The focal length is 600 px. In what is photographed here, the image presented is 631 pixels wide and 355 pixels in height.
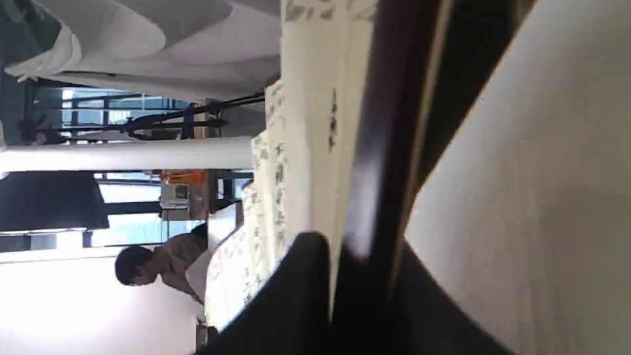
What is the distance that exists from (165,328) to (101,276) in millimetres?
516

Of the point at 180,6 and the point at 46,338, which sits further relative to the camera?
the point at 46,338

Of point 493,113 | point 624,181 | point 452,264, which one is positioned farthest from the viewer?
point 452,264

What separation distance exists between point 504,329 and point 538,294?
41 mm

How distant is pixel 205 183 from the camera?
3461mm

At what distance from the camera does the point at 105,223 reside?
3.900 m

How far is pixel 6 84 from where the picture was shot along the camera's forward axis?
613.9 centimetres

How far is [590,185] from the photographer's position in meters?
0.251

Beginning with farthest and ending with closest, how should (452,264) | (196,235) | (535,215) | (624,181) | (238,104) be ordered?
(196,235)
(238,104)
(452,264)
(535,215)
(624,181)

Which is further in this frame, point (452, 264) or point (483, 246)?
point (452, 264)

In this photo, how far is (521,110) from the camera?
30.2 centimetres

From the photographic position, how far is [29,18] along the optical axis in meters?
6.726

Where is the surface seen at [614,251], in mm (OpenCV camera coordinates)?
(120, 30, 240)

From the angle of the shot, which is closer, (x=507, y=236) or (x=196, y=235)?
(x=507, y=236)

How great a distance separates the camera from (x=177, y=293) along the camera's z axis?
3.983 metres

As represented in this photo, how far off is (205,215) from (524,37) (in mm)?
3308

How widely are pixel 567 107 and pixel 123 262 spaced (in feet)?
11.948

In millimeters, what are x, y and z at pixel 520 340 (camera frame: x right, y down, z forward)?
(105, 83, 312)

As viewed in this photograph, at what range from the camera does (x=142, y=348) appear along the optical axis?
383.7 centimetres

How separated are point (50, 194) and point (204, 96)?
1281mm

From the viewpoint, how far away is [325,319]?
0.335ft

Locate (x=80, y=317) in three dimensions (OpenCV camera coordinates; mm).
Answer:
(-1407, 834, 3850)

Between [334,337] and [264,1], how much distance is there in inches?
92.91
